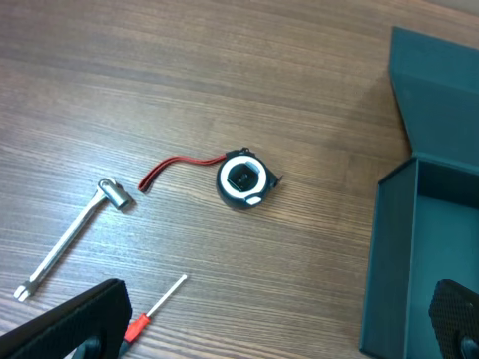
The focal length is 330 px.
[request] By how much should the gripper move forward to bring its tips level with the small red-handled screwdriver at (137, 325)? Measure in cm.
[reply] 12.9
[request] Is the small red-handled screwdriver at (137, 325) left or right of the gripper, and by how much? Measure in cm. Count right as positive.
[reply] -12.9
